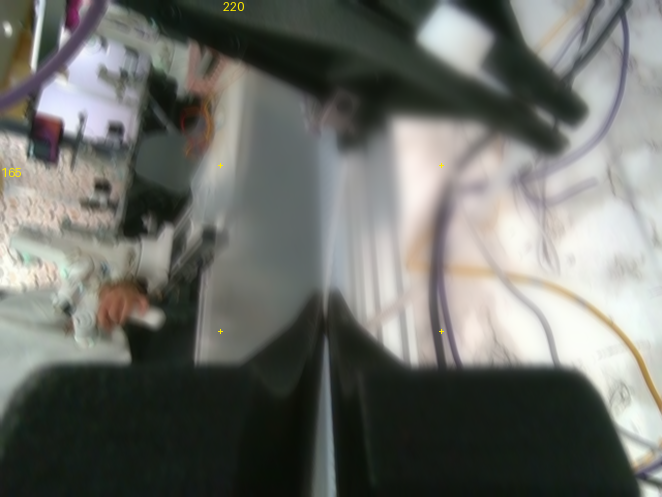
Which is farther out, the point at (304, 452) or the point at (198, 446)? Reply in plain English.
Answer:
Between the point at (198, 446) and the point at (304, 452), the one that lies farther from the camera is the point at (304, 452).
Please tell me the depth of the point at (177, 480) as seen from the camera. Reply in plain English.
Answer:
The distance between the lens and the point at (177, 480) is 2.8 centimetres.
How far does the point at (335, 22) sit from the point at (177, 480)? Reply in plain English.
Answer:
Measured in 3D, the distance from the point at (177, 480) to the point at (335, 22) is 8.3 centimetres.
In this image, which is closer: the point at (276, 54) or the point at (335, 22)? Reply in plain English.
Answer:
The nearer to the camera, of the point at (276, 54) and the point at (335, 22), is the point at (335, 22).
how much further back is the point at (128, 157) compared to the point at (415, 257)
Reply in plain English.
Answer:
Relative to the camera, the point at (128, 157) is deeper than the point at (415, 257) by 287.4 centimetres.
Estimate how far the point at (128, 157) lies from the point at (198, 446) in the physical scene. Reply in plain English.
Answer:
In the real scene, the point at (198, 446) and the point at (128, 157) are separated by 363.1 centimetres, point to point.
